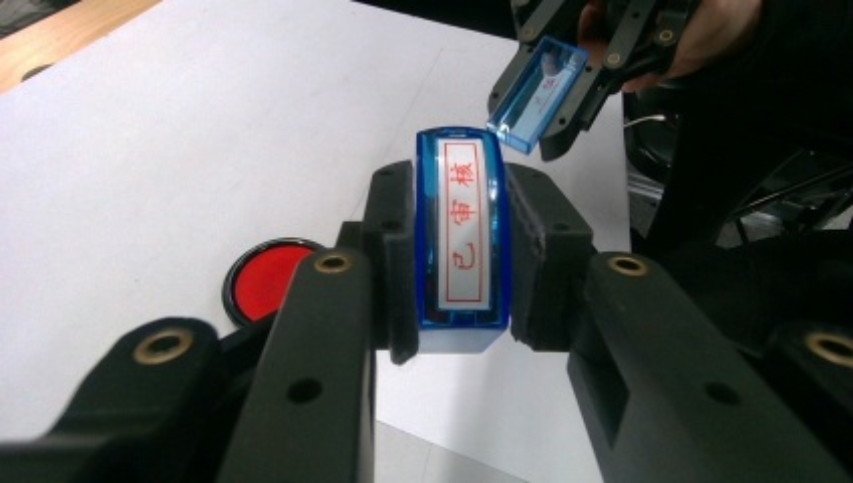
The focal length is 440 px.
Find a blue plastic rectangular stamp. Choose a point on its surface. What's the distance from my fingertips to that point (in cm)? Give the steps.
Where the fingertips would meet: pixel (445, 222), depth ~ 10.8 cm
Blue plastic rectangular stamp: pixel (522, 115), depth ~ 19.1 cm
Forward = object depth - fingertip depth = 19.1 - 10.8 = 8.3 cm
Right of the fingertips ~ 3.7 cm
Down from the fingertips ~ -5.0 cm
Total distance = sqrt(forward**2 + right**2 + down**2) = sqrt(8.3**2 + 3.7**2 + (-5.0)**2) = 10.4 cm
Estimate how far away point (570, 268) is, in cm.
8.5
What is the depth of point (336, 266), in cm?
8.1
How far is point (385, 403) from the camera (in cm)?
22.8
